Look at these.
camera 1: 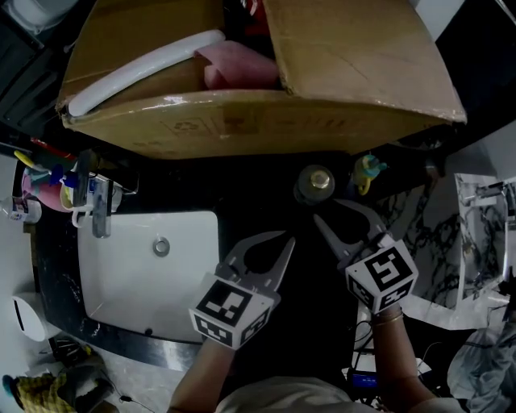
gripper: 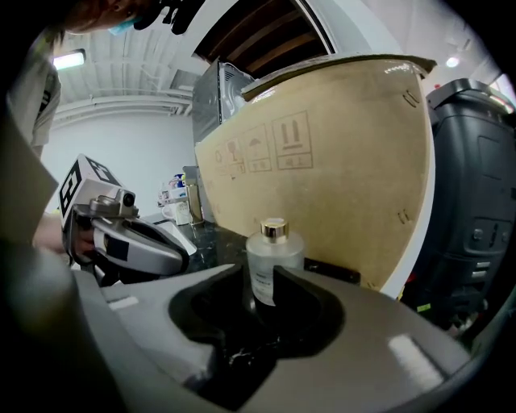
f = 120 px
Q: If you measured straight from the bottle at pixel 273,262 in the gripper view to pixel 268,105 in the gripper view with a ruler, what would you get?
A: Approx. 19.4 cm.
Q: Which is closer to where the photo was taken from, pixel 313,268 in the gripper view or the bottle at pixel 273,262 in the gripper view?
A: The bottle at pixel 273,262 in the gripper view.
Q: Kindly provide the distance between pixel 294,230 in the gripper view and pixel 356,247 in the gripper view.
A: Approx. 9.8 cm.
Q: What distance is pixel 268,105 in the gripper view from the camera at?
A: Approx. 13.9 cm.
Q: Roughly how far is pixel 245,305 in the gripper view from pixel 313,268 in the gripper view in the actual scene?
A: Approx. 11.9 cm.
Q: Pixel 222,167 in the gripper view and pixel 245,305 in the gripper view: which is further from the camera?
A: Pixel 222,167 in the gripper view.
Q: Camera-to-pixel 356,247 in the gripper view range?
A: Approx. 13.7 cm.
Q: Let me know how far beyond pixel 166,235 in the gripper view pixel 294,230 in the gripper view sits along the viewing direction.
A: Approx. 7.0 cm.
